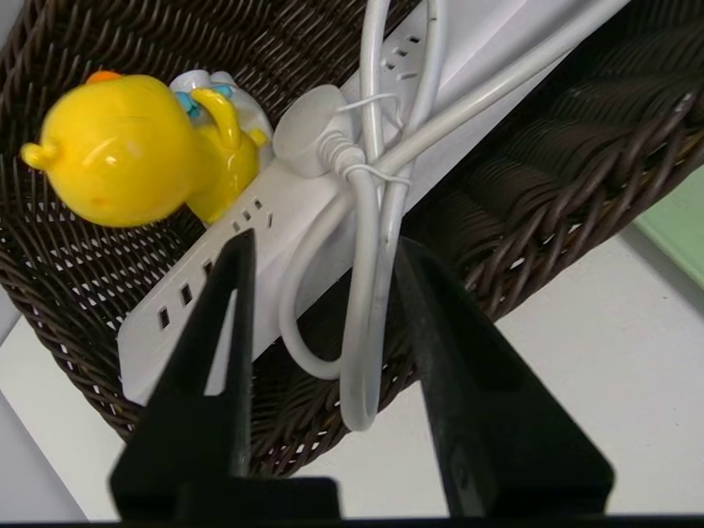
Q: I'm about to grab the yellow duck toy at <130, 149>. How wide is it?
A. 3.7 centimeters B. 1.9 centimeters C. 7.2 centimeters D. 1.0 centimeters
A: C
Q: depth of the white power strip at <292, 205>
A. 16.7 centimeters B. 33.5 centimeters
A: A
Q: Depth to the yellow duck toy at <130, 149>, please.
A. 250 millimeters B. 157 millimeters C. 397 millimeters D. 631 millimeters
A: B
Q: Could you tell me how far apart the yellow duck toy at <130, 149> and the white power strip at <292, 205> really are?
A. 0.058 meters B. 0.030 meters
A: A
